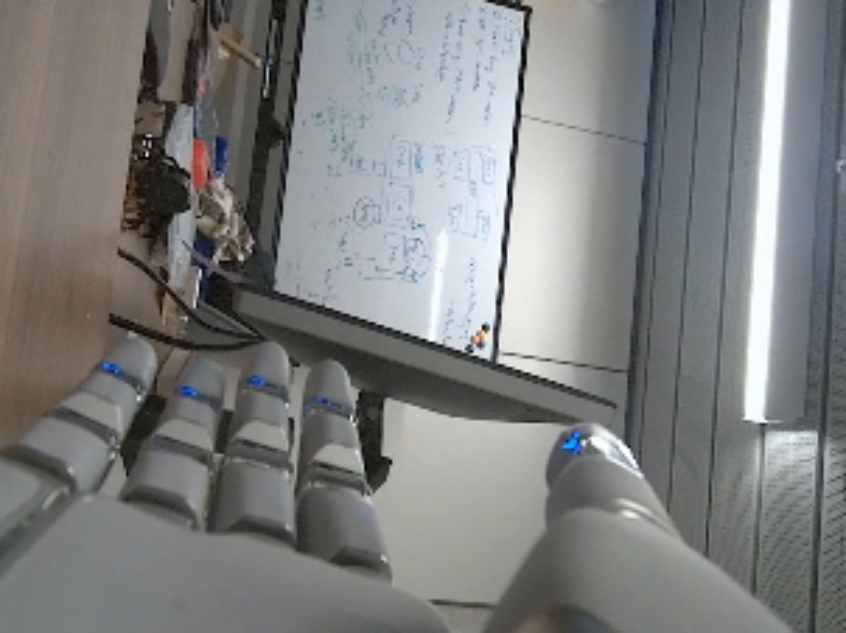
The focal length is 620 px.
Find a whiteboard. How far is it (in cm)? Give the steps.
Position in the image: (396, 147)
Edge pixels: (291, 147), (511, 170)
Size in the image = √((511 − 291)² + (170 − 147)²) = 221 px
Actual size ≈ 74.5 cm
Depth = focal length × actual size / size in the image = 620 × 74.5 / 221 = 209.0 cm
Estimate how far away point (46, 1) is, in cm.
28.8
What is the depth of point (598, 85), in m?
2.452
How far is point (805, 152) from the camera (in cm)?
168.1
